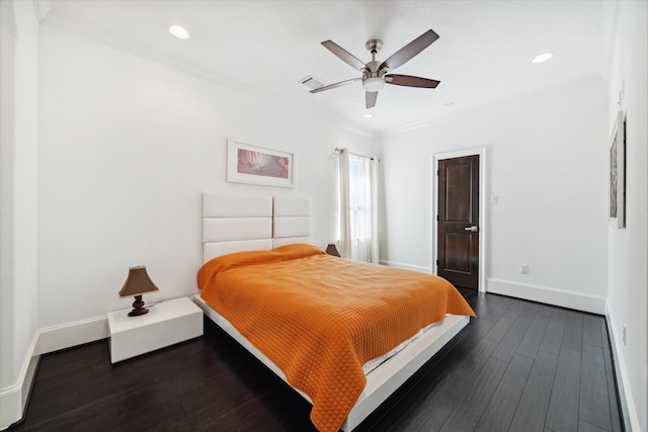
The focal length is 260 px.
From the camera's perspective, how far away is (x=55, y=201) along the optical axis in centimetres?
214

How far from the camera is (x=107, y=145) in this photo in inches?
93.3

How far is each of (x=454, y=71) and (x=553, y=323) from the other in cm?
290

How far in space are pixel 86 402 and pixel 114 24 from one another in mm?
2865

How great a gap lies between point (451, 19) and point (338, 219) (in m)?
2.93

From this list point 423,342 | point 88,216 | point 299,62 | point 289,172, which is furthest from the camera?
point 289,172

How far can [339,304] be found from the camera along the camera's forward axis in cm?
164

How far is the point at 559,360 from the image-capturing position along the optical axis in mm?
2041

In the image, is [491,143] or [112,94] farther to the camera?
[491,143]

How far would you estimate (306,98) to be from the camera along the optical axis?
12.2 ft

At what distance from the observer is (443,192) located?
429cm

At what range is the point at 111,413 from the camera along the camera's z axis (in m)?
1.50

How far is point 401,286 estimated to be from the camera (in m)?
2.04

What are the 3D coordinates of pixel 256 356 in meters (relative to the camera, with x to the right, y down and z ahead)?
(-0.49, 1.03, 1.91)

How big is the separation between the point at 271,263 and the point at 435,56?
9.06 feet

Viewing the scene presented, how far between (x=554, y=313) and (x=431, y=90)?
304 cm

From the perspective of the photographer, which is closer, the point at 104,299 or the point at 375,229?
the point at 104,299

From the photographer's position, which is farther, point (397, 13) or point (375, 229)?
point (375, 229)

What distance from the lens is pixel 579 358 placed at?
81.4 inches

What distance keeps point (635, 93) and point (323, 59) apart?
232cm

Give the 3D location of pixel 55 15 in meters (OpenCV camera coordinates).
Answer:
(-2.17, -1.62, 2.11)

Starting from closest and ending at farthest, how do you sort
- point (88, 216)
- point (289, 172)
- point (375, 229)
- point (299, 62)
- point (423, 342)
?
point (423, 342), point (88, 216), point (299, 62), point (289, 172), point (375, 229)

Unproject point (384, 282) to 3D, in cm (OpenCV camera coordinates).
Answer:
(50, 55, 217)
